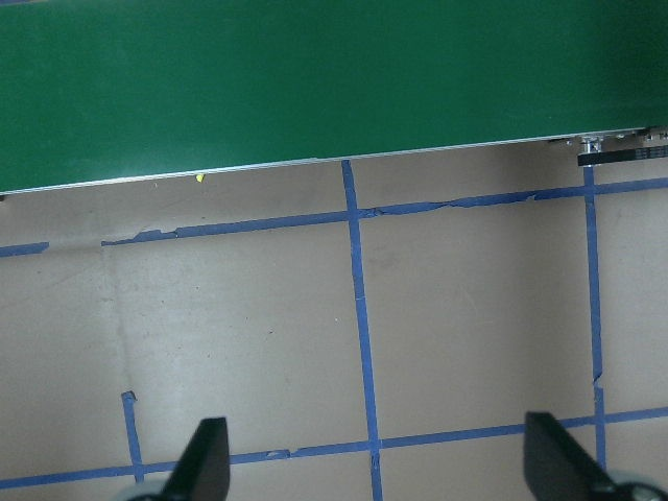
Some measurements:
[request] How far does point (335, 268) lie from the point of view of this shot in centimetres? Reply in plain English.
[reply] The distance from the camera to point (335, 268) comes out to 48.7 cm.
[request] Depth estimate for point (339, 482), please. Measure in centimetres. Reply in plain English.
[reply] The distance from the camera to point (339, 482) is 51.2 cm.
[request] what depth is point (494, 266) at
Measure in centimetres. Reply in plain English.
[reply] In this image, the depth of point (494, 266) is roughly 49.1 cm.
